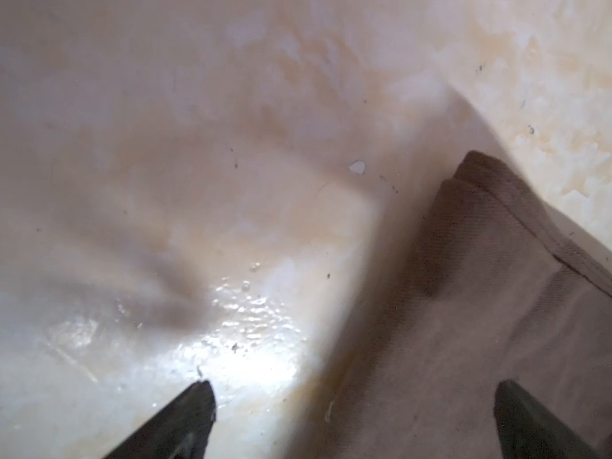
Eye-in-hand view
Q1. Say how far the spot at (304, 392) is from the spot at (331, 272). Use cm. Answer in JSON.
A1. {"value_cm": 5.6}

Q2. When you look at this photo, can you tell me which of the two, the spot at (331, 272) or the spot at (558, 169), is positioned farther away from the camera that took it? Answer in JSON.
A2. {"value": "spot at (558, 169)"}

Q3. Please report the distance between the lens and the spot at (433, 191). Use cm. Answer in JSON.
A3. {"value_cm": 13.3}

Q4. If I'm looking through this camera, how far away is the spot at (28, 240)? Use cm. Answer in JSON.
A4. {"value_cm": 10.1}

